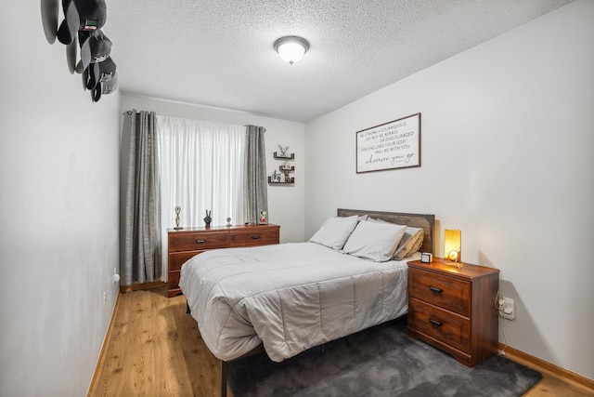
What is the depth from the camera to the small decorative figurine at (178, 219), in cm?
382.8
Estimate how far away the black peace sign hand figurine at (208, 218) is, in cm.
393.0
